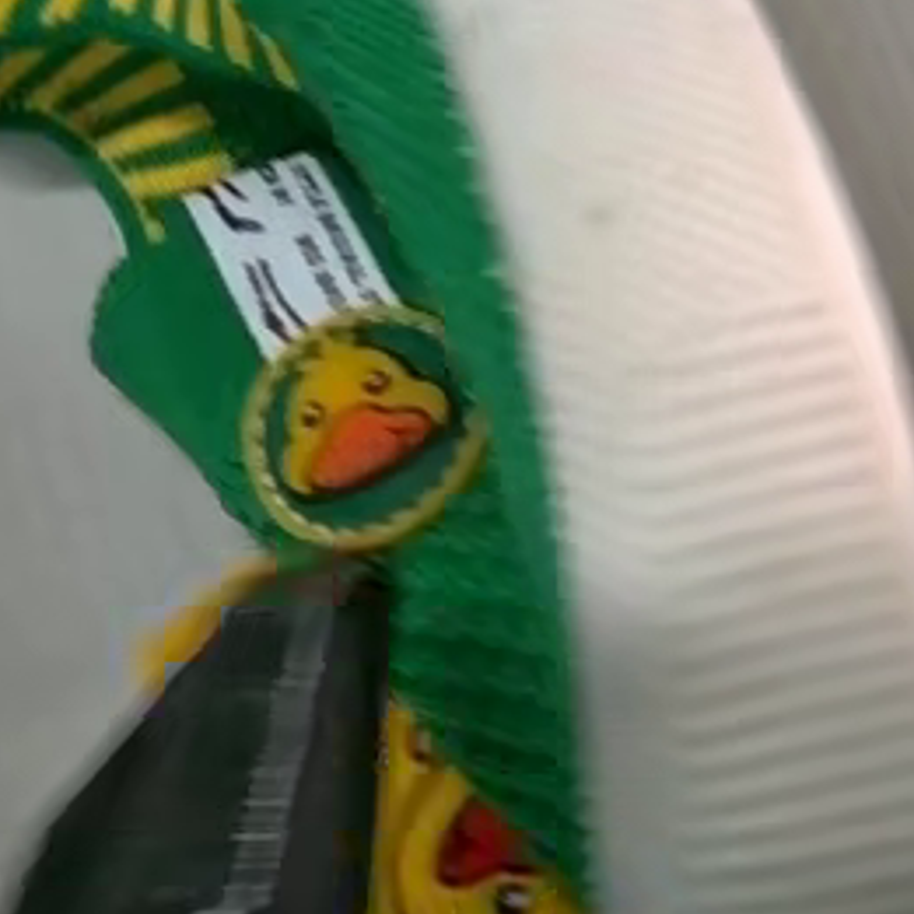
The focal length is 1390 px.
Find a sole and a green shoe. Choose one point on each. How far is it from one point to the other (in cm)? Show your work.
Sole: pixel (772, 653), depth ≈ 6.9 cm
Green shoe: pixel (492, 295), depth ≈ 8.1 cm
Gap in the image plane ≈ 2.5 cm
Depth gap = 8.1 - 6.9 = 1.2 cm
Distance = √(gap in the image plane² + depth gap²) = √(2.5² + 1.2²) = 2.8 cm
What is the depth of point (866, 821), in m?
0.069
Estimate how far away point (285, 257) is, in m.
0.120
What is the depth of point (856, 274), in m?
0.073
